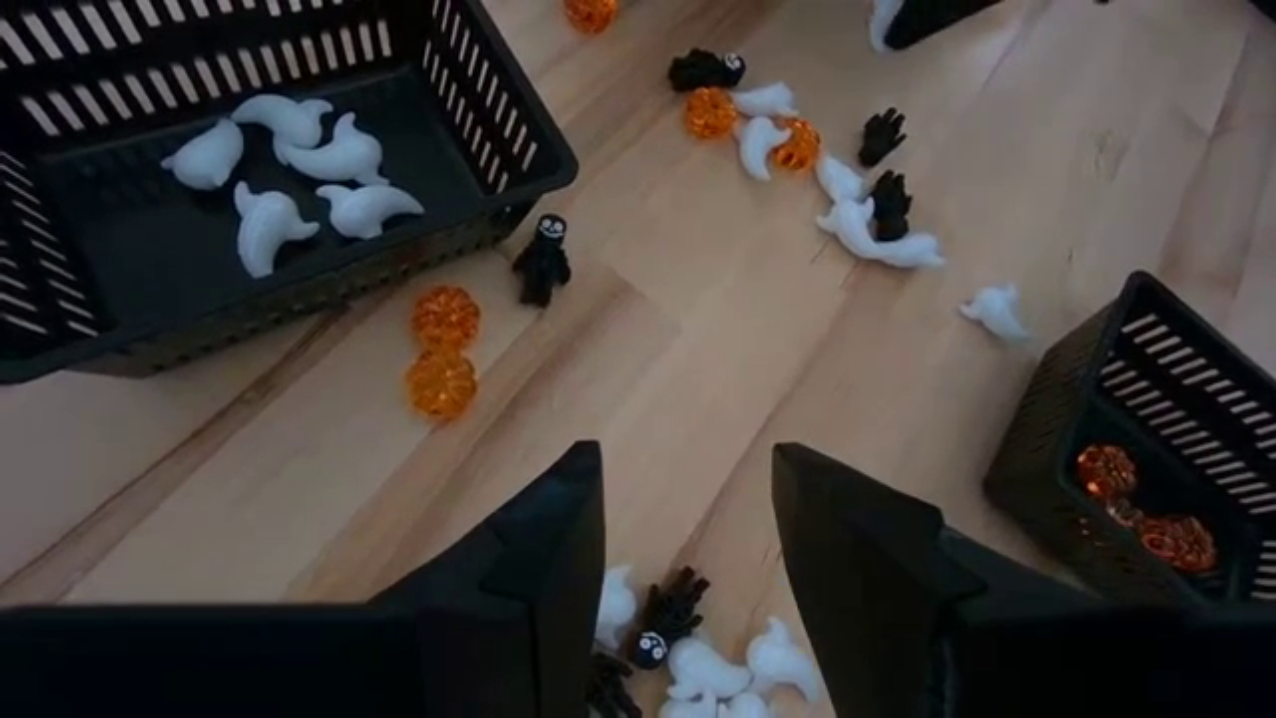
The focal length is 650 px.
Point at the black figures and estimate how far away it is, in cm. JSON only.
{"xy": [539, 254], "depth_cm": 23.7}
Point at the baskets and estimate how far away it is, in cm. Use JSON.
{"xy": [120, 300], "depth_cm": 19.8}
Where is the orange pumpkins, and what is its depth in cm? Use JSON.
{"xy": [443, 318], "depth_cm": 22.1}
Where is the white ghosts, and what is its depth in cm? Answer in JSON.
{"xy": [347, 154], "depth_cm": 22.6}
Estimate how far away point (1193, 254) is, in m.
0.360
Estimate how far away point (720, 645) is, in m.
0.219
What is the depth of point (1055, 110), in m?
0.368
